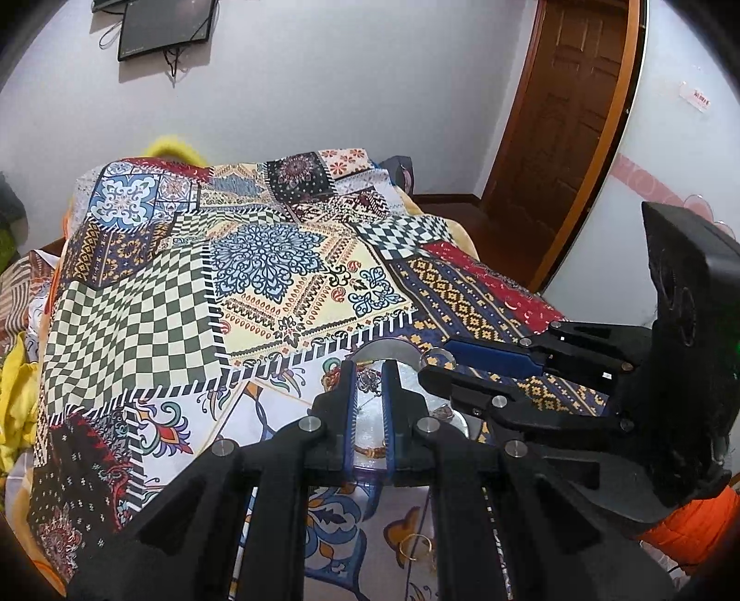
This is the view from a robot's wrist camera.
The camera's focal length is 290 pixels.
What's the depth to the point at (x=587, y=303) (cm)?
Approximately 94 cm
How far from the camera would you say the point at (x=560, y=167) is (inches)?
Approximately 53 in
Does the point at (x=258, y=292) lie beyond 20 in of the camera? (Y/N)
N
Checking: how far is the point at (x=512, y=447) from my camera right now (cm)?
Approximately 7 cm
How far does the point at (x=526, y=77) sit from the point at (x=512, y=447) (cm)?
Approximately 221 cm
